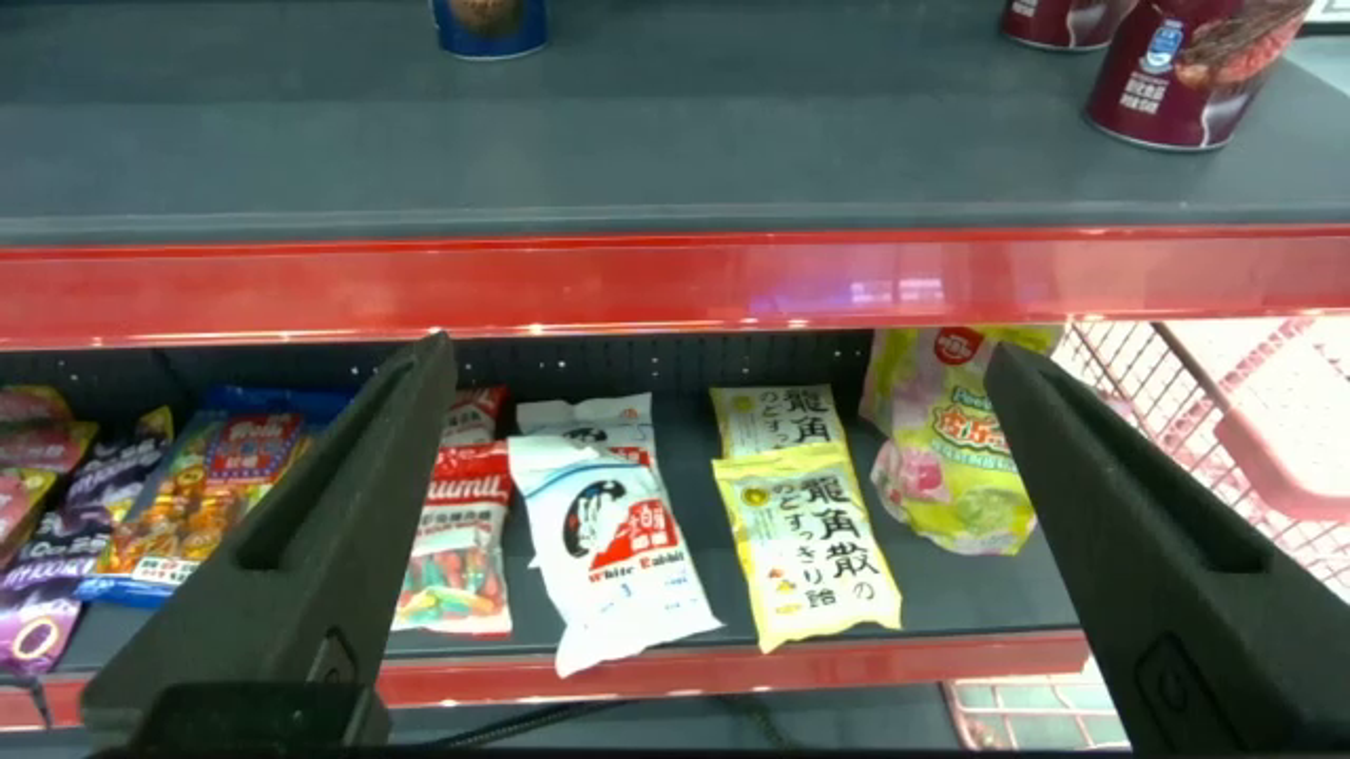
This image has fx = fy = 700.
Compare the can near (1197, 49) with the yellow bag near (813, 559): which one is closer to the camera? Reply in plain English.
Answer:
The can sits closer.
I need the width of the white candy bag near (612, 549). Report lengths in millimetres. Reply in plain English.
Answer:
It measures about 118 mm.
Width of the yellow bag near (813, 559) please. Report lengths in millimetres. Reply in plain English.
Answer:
About 120 mm.
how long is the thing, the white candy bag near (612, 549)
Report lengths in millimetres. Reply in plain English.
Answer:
I'd guess 184 mm.
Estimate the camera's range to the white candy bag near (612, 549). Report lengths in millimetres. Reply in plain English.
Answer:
It's 575 mm away.
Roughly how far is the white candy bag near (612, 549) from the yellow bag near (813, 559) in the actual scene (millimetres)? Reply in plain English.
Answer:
They're about 172 mm apart.
